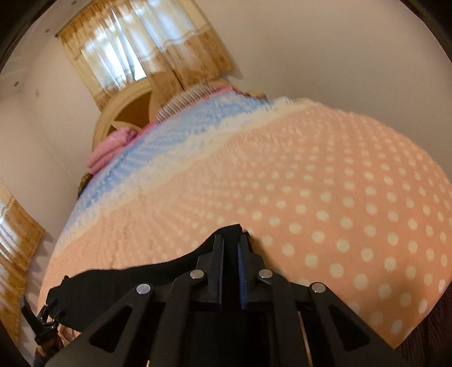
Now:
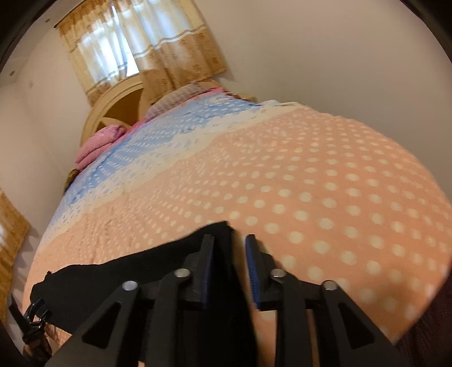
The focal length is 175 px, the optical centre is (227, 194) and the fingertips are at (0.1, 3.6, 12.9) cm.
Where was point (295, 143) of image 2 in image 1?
[311, 142]
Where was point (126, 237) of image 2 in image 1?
[146, 240]
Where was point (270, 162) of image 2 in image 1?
[288, 161]
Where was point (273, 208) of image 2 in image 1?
[294, 209]
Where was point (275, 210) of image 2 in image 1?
[296, 211]
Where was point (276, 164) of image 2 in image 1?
[294, 163]
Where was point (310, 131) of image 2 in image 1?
[325, 128]
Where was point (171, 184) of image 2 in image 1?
[189, 185]
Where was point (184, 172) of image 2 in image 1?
[201, 173]
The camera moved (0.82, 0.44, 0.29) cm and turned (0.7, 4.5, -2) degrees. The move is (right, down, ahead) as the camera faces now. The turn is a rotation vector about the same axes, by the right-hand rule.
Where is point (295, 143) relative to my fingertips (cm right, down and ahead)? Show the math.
Match in image 1: (311, 142)
Lens distortion: too large to triangulate
Depth ≈ 23.4 cm
Right of the camera ≈ 10.0 cm
Down from the camera ≈ -7.5 cm
From the fingertips = (right, down, depth) - fingertips = (10.0, -7.5, 23.4) - (0.1, 3.6, 12.9) = (9.9, -11.1, 10.5) cm
Is that point where the fingertips would close? no
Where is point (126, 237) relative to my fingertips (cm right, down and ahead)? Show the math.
Match in image 1: (146, 240)
Lens distortion: too large to triangulate
Depth ≈ 25.3 cm
Right of the camera ≈ -17.1 cm
Down from the camera ≈ 7.2 cm
From the fingertips = (right, down, depth) - fingertips = (-17.1, 7.2, 25.3) - (0.1, 3.6, 12.9) = (-17.2, 3.6, 12.4) cm
Is that point where the fingertips would close? no
